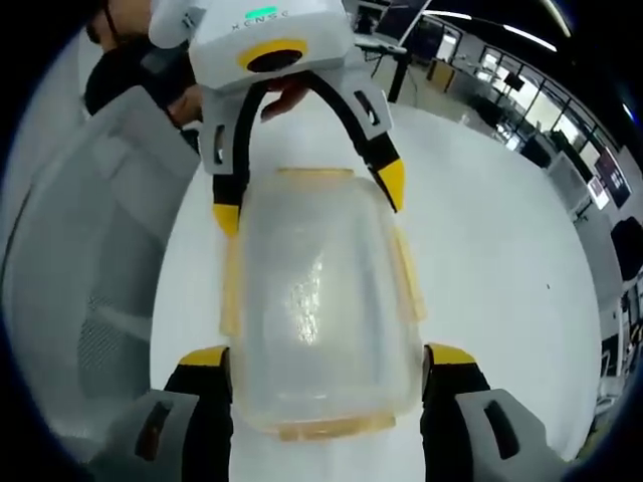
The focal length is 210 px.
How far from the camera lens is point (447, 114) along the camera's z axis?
2.337m

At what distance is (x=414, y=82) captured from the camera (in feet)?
9.507

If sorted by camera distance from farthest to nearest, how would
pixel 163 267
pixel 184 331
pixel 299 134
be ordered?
1. pixel 299 134
2. pixel 163 267
3. pixel 184 331

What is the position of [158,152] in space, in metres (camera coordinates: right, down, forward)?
(-0.224, -0.129, 0.198)

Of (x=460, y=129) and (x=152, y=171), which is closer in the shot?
(x=152, y=171)

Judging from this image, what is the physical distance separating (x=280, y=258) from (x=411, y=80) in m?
4.649

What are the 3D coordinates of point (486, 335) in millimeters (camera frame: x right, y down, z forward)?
(190, 104, 181)

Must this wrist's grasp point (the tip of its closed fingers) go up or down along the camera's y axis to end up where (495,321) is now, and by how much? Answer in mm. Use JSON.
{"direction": "down", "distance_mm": 37}

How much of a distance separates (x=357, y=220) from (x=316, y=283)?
6.5 cm

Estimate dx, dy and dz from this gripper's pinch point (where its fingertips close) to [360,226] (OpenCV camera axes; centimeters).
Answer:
(1.8, -7.4, 5.0)

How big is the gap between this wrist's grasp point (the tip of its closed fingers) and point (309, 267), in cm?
5.7

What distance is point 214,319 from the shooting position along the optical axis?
0.166 m

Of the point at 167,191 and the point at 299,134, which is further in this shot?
the point at 299,134

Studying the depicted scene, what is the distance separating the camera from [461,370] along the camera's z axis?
68mm

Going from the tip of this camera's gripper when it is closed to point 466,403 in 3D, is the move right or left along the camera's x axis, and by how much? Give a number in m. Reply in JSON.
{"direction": "right", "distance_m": 0.039}

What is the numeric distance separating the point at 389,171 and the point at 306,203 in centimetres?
7.5

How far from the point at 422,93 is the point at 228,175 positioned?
3.974 metres

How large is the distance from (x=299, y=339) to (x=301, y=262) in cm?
5.8

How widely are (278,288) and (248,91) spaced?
0.137m

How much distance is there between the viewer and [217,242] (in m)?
0.202

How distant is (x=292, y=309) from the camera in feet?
0.475

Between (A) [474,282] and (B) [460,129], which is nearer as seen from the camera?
(A) [474,282]

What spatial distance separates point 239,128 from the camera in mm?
117

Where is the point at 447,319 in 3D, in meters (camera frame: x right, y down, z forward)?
(0.129, 0.076, 0.188)

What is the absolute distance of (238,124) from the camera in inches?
4.49

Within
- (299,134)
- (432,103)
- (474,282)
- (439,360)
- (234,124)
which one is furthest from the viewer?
(432,103)

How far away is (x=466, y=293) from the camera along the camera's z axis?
8.06 inches
